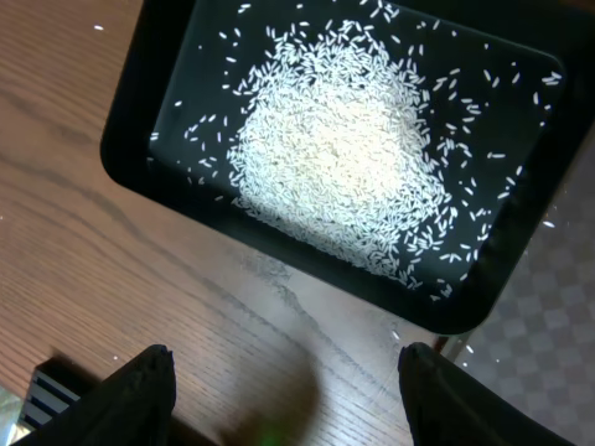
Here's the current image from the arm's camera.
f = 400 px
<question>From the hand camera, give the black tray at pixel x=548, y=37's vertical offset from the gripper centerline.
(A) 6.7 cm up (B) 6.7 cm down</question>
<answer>(A)</answer>
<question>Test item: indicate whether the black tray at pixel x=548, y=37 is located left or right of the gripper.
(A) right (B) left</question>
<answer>(A)</answer>
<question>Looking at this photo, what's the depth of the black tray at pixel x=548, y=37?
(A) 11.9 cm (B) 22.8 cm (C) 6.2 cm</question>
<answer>(B)</answer>
